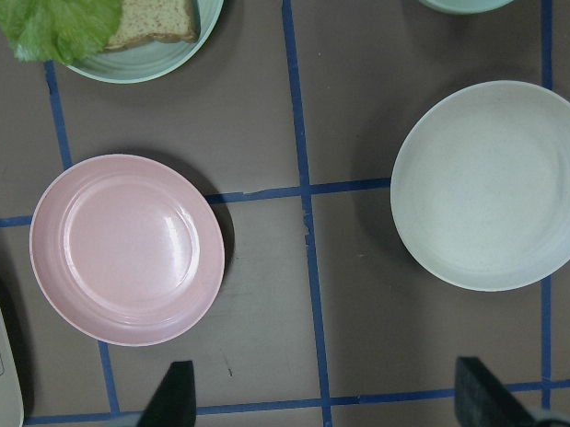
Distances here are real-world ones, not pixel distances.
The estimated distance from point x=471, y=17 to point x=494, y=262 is 24.3 cm.
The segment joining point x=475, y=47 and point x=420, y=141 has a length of 10.5 cm.
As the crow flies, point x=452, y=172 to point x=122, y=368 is 42.1 cm.
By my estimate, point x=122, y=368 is 49.1 cm from the camera.
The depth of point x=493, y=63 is 40.9 cm.
